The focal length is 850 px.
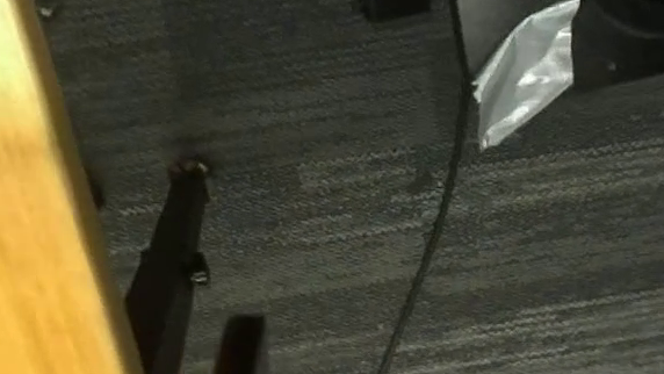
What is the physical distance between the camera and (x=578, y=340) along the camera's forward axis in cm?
126.8

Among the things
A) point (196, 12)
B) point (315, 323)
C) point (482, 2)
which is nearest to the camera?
point (482, 2)

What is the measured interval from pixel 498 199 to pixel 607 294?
231 mm

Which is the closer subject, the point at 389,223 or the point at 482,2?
the point at 482,2

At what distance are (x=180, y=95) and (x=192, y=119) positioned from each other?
3.4 cm

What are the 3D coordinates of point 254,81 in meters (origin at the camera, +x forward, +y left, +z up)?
(1.128, 0.101, 0.137)

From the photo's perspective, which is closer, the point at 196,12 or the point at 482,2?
the point at 482,2

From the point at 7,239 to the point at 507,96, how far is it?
0.736ft

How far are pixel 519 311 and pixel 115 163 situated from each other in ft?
2.018

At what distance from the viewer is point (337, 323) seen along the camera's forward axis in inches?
47.86

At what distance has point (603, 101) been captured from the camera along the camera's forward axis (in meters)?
1.189

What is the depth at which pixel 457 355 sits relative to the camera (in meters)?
1.255

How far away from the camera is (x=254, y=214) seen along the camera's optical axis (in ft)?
3.836

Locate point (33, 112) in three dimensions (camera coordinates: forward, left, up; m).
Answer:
(0.224, 0.078, 0.019)

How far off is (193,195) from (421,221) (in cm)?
34.6

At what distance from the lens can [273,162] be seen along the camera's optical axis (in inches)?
45.43

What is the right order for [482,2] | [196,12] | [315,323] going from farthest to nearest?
1. [315,323]
2. [196,12]
3. [482,2]

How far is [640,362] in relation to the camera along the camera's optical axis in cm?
128.7

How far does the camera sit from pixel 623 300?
49.63 inches

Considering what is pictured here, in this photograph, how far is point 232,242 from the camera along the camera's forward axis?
1175 mm

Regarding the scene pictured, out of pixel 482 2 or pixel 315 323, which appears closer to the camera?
pixel 482 2

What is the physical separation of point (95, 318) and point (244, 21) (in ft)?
2.980

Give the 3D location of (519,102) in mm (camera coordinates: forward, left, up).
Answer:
(374, -82, 37)
